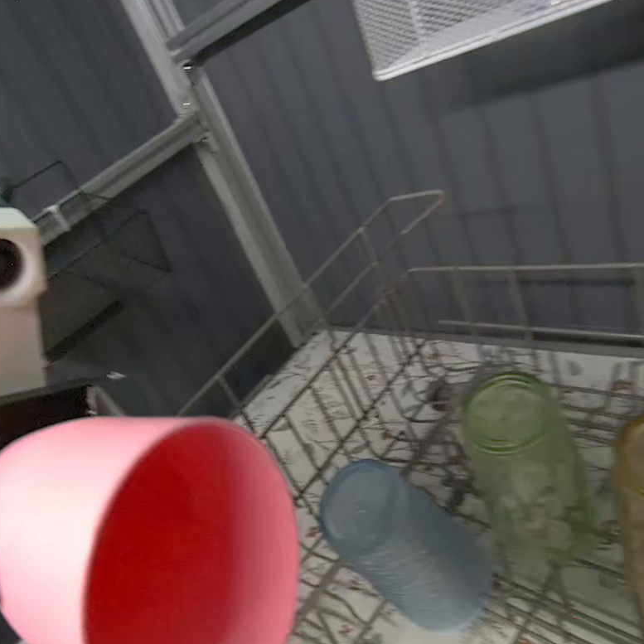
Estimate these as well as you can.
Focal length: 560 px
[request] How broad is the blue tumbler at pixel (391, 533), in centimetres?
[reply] The blue tumbler at pixel (391, 533): about 6.8 cm.
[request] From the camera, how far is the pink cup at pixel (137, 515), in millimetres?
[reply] It's roughly 201 mm from the lens.
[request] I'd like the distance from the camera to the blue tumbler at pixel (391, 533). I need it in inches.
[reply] 14.1 in or so.
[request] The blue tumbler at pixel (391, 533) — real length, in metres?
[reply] I'd put the blue tumbler at pixel (391, 533) at 0.153 m.
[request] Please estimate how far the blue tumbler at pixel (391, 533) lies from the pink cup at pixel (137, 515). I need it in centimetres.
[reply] approx 20.4 cm
